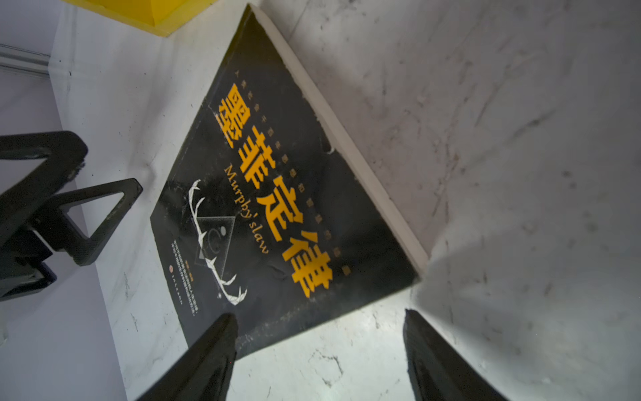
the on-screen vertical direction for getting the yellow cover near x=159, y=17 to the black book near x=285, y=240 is down
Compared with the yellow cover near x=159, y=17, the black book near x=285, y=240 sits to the right in the photo.
